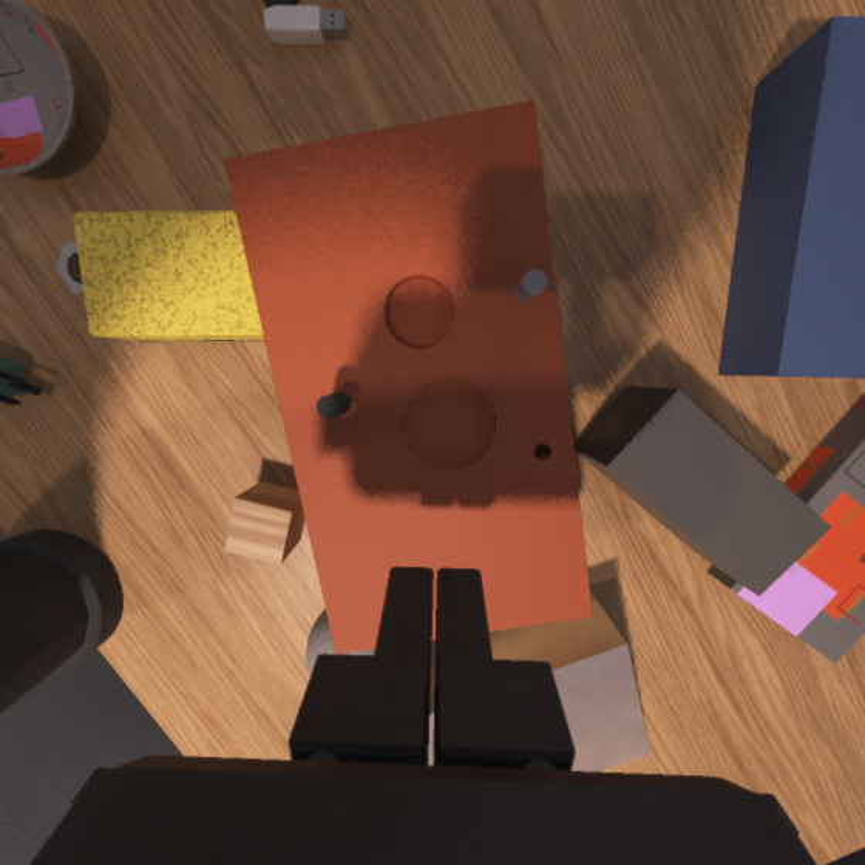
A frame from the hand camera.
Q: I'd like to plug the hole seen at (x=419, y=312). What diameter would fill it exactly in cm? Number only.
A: 2.8
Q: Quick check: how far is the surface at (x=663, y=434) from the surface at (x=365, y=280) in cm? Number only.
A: 15.3
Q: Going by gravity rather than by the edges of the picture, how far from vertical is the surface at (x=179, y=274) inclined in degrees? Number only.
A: 90
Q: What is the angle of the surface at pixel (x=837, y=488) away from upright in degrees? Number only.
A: 90
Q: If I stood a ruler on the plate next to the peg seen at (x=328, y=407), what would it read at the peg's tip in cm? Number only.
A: 1.8
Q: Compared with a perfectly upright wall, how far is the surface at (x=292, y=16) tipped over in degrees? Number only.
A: 90
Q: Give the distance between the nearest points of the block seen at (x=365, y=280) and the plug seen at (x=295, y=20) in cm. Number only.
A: 8.9
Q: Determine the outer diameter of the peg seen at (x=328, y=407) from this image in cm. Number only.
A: 0.9
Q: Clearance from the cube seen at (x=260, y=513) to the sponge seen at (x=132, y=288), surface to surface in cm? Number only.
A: 8.6
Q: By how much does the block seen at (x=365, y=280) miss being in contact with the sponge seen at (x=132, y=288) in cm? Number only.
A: 0.8
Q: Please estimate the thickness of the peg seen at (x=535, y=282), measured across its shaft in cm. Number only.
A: 0.8
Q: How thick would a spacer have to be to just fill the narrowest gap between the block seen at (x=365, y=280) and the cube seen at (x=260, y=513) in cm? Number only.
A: 2.5
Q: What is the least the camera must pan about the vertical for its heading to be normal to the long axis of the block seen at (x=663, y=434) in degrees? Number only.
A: 40
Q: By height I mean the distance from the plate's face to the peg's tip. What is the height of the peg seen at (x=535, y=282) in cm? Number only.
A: 1.5
